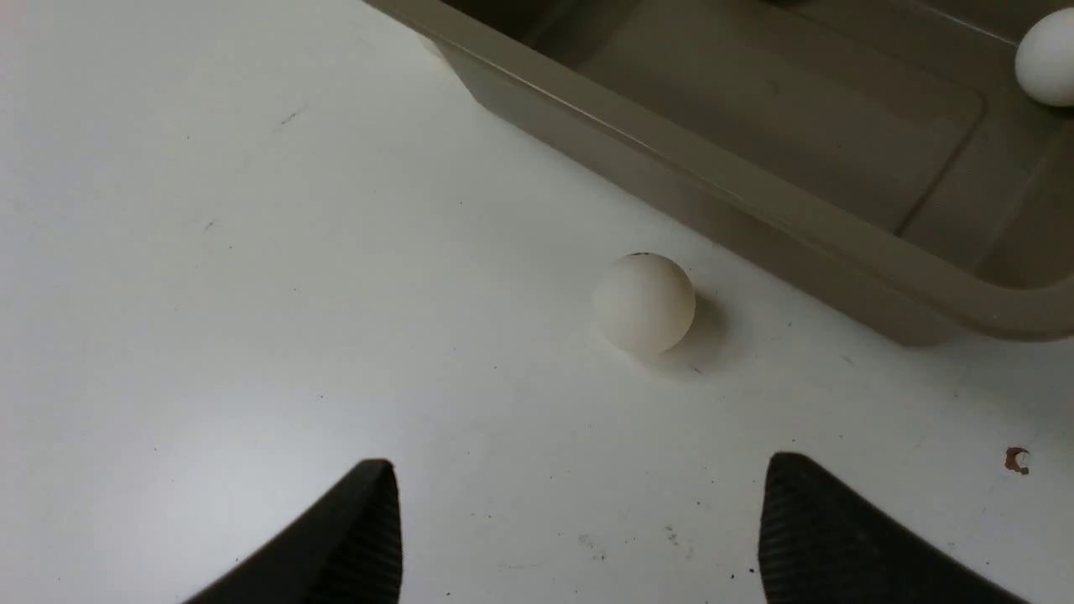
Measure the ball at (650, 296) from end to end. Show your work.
Real size ≈ 3.9 cm
Edges: (608, 339), (680, 267)
Size in pixels = √((680 − 608)² + (339 − 267)²) = 102 px
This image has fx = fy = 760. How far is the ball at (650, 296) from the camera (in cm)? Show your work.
Distance from the camera = focal length × real size ÷ size in pixels = 760 × 3.9 ÷ 102 = 29.1 cm
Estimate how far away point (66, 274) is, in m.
0.365
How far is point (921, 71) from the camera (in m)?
0.356
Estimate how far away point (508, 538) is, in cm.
28.5
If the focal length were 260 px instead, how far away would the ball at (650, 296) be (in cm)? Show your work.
Distance from the camera = focal length × real size ÷ size in pixels = 260 × 3.9 ÷ 102 = 9.9 cm
